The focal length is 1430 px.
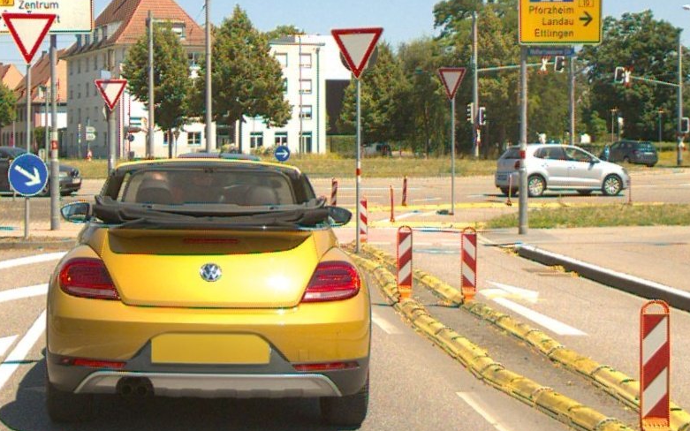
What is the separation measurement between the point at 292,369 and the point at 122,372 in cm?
85

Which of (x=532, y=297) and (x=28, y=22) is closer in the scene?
(x=532, y=297)

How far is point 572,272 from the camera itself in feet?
62.0

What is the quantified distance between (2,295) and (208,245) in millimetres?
7682

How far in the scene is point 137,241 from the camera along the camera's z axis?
24.3ft

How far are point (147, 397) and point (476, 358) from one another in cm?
380

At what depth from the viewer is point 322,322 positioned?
7256 mm

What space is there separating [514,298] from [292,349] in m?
7.90

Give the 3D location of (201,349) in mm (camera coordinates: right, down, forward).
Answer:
(-715, 638, 7130)

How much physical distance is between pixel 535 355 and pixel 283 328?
4258 mm

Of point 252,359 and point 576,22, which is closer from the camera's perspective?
point 252,359

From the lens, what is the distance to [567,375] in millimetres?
10079

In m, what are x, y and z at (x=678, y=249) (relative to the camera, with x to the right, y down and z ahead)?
(4.65, 0.44, 20.49)

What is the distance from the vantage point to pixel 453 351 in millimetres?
11150

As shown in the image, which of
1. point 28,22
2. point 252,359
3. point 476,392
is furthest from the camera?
point 28,22

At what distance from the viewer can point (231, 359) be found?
281 inches

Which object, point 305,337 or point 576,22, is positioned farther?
point 576,22

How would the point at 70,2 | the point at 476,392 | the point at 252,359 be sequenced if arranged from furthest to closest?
1. the point at 70,2
2. the point at 476,392
3. the point at 252,359

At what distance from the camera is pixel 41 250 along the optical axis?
66.8ft

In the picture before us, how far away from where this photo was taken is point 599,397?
9232mm

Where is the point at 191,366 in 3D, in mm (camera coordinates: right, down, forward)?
(-777, 721, 7183)

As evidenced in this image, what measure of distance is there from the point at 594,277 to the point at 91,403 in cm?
1187

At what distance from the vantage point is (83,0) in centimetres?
2507
